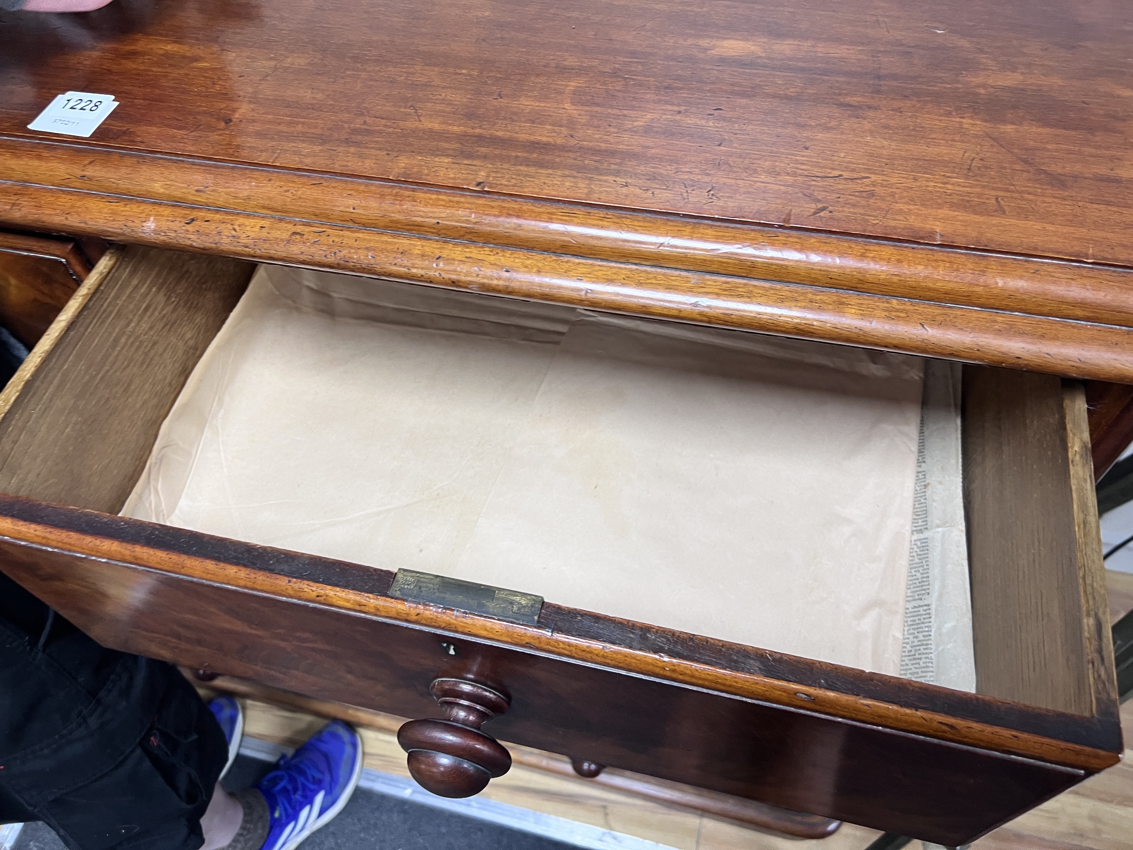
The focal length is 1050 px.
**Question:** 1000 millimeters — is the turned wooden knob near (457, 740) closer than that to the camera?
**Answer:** Yes

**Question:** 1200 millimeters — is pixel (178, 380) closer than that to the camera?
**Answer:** Yes

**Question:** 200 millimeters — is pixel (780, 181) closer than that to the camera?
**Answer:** No

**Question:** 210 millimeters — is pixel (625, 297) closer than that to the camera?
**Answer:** No

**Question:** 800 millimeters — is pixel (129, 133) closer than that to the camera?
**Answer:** Yes

